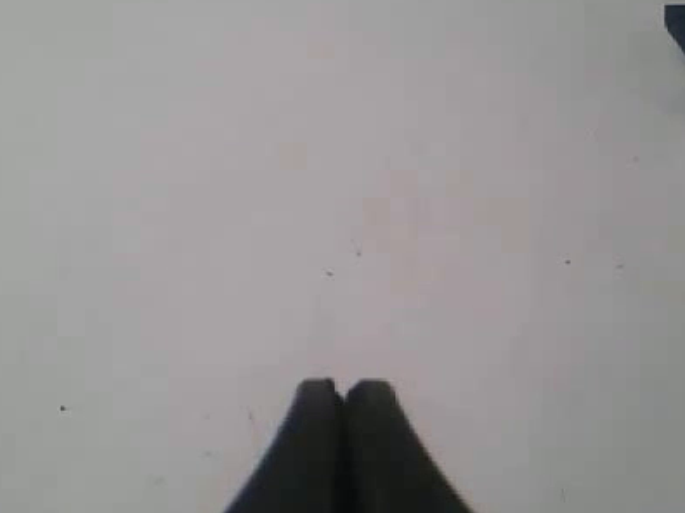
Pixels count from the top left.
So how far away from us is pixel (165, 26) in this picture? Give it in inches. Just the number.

19.1

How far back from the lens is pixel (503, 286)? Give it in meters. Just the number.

0.333

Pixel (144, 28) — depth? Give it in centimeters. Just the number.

48.6

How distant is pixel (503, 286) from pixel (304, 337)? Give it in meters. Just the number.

0.080

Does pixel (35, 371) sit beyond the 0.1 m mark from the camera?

Yep

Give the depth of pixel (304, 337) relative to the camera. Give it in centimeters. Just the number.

32.2

